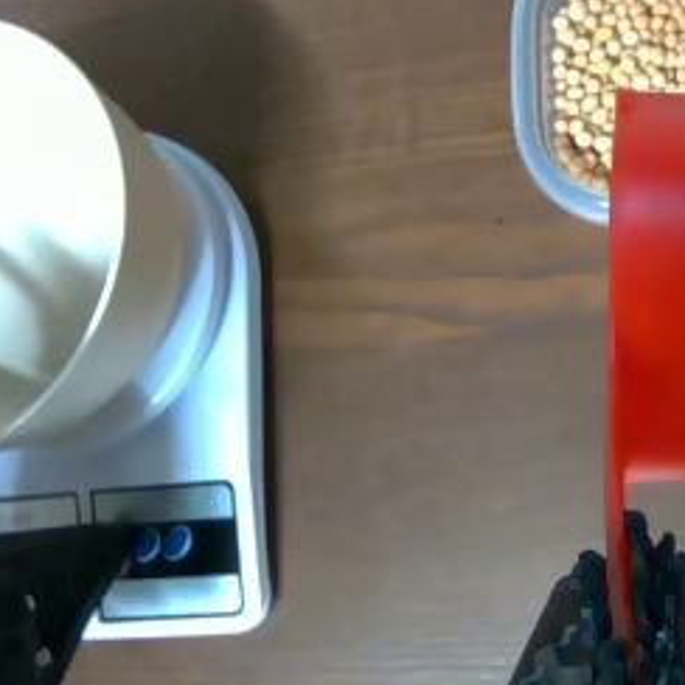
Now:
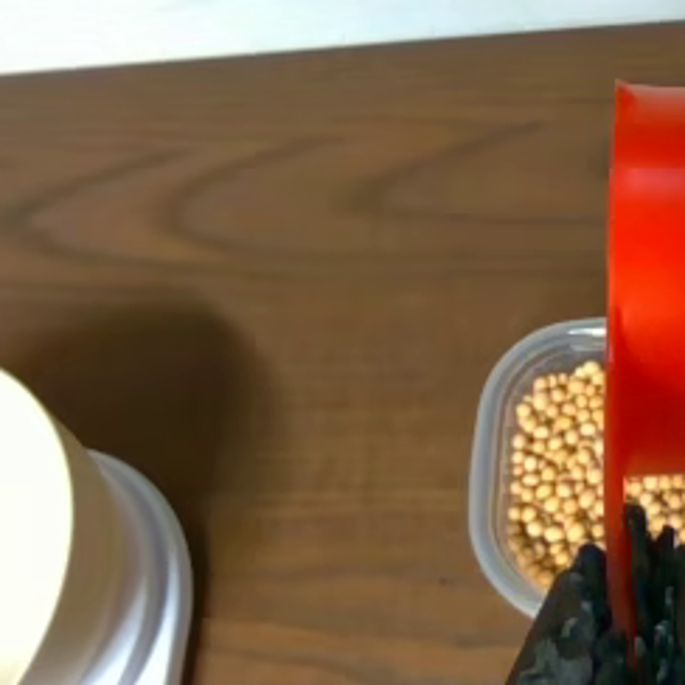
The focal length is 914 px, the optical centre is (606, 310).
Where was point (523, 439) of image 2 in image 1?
[563, 53]
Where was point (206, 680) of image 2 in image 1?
[284, 334]
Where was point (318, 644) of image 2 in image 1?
[387, 291]
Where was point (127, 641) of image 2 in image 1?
[201, 305]
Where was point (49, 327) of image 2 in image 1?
[71, 21]
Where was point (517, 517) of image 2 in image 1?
[565, 130]
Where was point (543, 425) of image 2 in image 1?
[582, 37]
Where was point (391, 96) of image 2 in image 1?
out of view
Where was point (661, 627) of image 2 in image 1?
on the gripper
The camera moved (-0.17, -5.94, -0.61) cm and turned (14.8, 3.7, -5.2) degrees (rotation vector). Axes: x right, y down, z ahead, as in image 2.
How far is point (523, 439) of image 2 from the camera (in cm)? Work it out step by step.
In image 1: (563, 53)
Lens distortion: small
With the camera's turn undone = (563, 53) rotated by (-14.8, -3.7, 5.2) degrees = (518, 289)
Disparity in y = 289 - 439 = -150 px
Pixels from centre = 289 - 310 = -21 px
Depth = (focal length · move down - pixels from centre · move ahead) / disparity = (914 · (-5.94) - (-21) · (-0.61)) / (-150) = (-5429.16 - 12.81) / (-150) = -5441.97 / (-150) = 36.3 cm
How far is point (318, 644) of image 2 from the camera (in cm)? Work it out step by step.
In image 1: (387, 291)
Lens distortion: small
With the camera's turn undone = (387, 291) rotated by (-14.8, -3.7, 5.2) degrees = (308, 509)
Disparity in y = 509 - 644 = -135 px
Pixels from centre = 509 - 310 = 199 px
Depth = (focal length · move down - pixels from centre · move ahead) / disparity = (914 · (-5.94) - 199 · (-0.61)) / (-135) = (-5429.16 - (-121.39)) / (-135) = -5307.77 / (-135) = 39.3 cm
